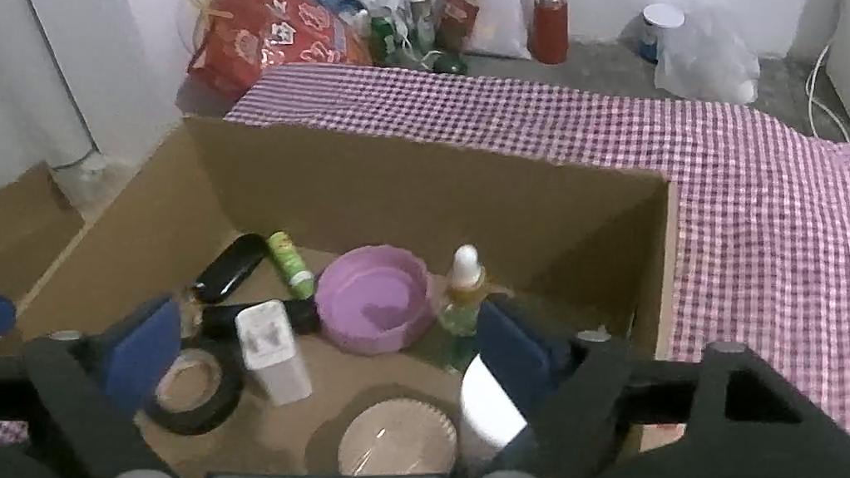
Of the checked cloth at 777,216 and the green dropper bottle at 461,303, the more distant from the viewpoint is the checked cloth.
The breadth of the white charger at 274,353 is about 3 cm.
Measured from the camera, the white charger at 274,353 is 34 cm away.
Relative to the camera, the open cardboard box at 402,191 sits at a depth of 39 cm.
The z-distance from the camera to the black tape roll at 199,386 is 38 cm.
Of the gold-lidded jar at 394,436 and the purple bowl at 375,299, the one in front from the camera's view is the gold-lidded jar.
